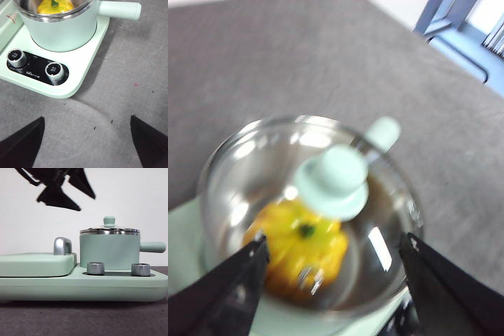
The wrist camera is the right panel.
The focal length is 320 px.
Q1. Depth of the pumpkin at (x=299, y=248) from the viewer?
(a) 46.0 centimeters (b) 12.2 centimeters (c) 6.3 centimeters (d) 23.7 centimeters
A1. (d) 23.7 centimeters

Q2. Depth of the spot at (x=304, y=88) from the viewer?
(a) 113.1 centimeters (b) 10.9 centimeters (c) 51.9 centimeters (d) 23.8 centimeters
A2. (c) 51.9 centimeters

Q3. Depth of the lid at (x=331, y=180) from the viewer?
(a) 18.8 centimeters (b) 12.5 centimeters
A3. (a) 18.8 centimeters

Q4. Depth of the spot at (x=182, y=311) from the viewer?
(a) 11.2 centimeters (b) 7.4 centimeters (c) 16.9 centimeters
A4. (b) 7.4 centimeters

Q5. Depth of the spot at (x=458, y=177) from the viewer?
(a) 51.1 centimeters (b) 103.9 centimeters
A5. (a) 51.1 centimeters

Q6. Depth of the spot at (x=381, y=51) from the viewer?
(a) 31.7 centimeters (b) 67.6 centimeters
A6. (b) 67.6 centimeters

